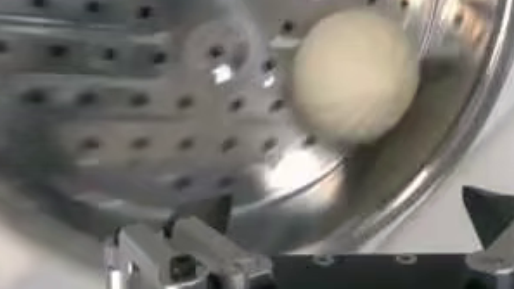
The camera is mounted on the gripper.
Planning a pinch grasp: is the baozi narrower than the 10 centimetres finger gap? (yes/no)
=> Yes
